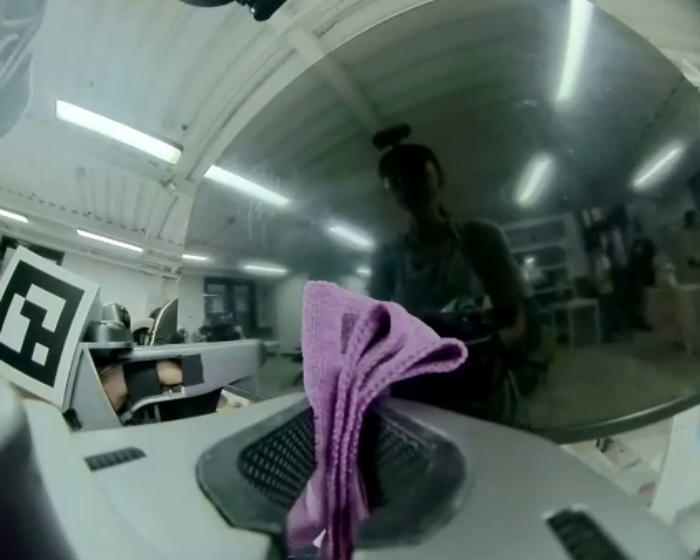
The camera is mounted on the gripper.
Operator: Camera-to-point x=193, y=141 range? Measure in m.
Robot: 1.51 m
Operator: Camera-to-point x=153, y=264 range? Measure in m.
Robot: 3.72 m
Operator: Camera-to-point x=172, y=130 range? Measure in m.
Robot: 1.32 m
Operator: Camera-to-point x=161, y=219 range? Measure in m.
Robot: 2.60 m
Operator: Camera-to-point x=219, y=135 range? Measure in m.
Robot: 1.55 m
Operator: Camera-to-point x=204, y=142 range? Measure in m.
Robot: 1.57 m
